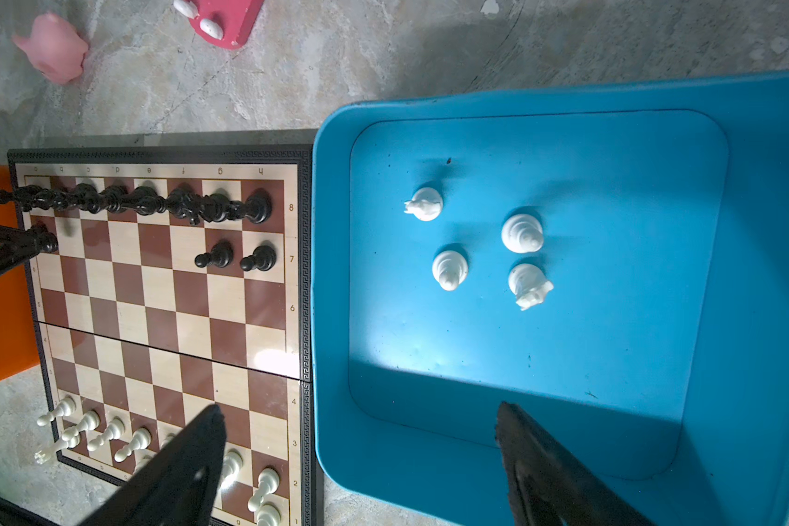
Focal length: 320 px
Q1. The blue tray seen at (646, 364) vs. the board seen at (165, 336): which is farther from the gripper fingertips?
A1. The board

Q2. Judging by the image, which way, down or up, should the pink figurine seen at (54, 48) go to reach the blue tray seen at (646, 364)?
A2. Down

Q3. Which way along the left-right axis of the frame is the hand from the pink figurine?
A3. Right

